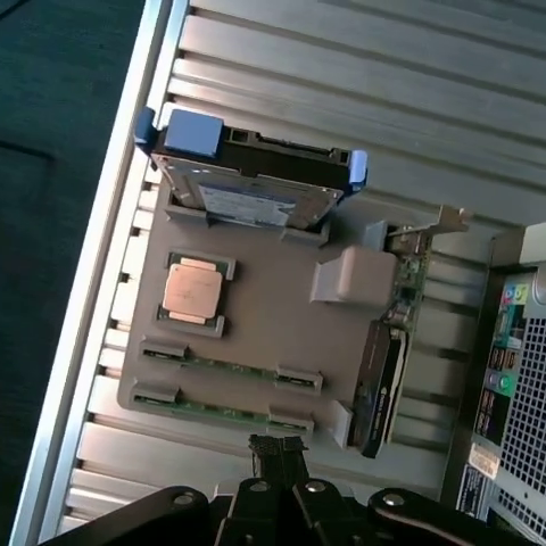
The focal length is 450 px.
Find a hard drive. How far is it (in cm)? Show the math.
Pixel: (238, 175)
Edges: (147, 153), (344, 197)
Span in pixels = sqrt((344 - 147)**2 + (197 - 153)**2) = 202 px
Real span ~ 10.4 cm
Distance = focal length * real span / span in pixels = 450 * 10.4 / 202 = 23.2 cm
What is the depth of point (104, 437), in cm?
37.3
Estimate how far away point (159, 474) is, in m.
0.37
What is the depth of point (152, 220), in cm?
37.6
